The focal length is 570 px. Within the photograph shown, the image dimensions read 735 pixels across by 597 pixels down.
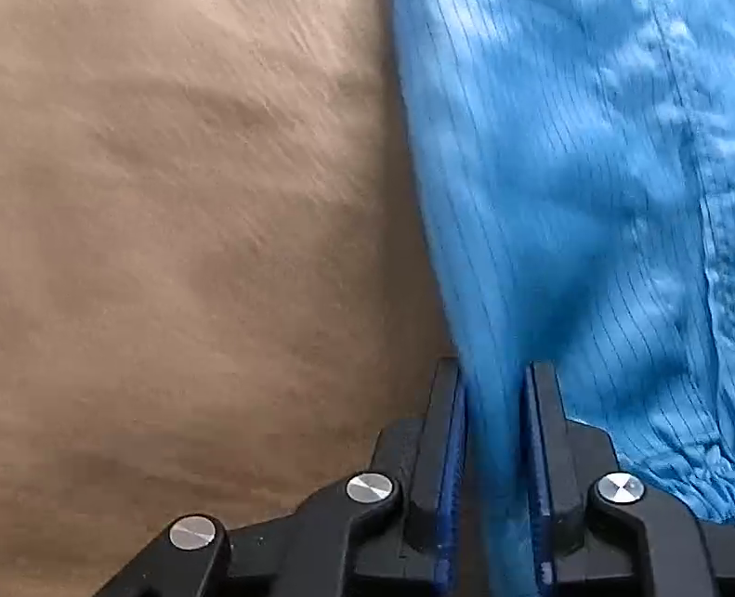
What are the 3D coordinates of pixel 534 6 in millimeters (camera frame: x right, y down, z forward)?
(59, -108, 185)

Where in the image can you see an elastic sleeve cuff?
[731,473]

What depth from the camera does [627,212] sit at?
0.17m

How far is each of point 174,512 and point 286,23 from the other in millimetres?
147

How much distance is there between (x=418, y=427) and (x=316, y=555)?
38mm

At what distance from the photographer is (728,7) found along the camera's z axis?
0.25 m

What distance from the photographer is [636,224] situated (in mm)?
168

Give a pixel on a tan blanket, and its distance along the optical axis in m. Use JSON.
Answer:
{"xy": [72, 158], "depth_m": 0.138}

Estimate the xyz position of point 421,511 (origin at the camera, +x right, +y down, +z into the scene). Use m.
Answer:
(0.007, 0.031, 0.079)

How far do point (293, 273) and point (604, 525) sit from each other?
3.75 inches

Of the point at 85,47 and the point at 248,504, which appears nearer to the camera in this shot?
the point at 248,504

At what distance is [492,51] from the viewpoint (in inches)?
6.76

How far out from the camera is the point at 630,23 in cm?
20.0

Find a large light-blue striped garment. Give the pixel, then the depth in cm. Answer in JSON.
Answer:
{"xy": [629, 111], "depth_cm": 18.3}

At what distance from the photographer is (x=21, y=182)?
133 millimetres

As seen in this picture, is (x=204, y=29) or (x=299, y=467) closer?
(x=299, y=467)

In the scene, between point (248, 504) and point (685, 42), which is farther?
point (685, 42)

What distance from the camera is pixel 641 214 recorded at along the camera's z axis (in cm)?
17.0

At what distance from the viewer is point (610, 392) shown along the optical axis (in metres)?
0.15
